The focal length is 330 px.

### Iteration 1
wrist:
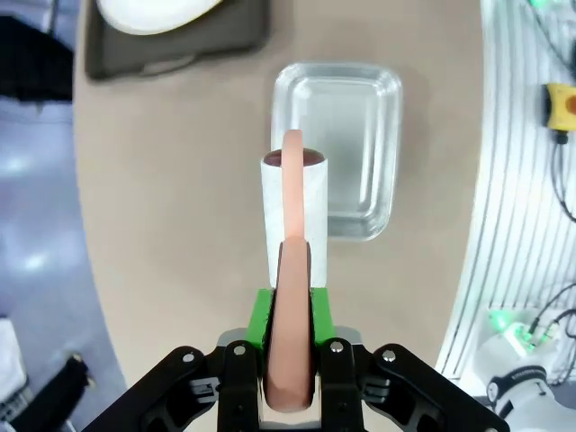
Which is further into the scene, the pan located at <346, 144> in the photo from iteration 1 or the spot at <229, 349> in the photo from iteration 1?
The pan located at <346, 144> in the photo from iteration 1
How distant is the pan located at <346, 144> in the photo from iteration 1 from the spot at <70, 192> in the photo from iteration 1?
171.8 centimeters

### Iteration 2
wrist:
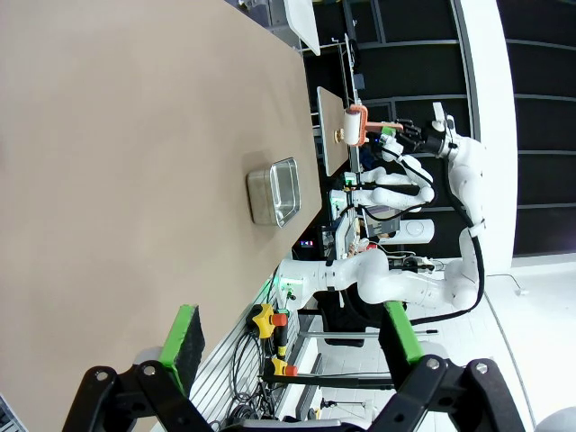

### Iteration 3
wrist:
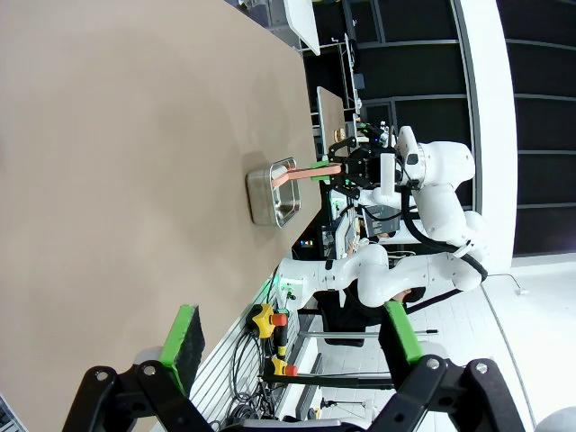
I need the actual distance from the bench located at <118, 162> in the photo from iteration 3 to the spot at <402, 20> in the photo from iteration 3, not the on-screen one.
487.2 centimeters
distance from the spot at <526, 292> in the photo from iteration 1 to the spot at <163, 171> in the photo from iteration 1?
70.0 centimeters
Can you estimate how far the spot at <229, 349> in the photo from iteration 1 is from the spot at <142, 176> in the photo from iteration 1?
40.6 centimeters
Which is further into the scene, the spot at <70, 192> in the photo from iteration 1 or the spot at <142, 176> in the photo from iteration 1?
The spot at <70, 192> in the photo from iteration 1
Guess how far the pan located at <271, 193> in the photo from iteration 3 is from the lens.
59.9 centimeters
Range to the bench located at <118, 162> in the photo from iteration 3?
31.4 centimeters
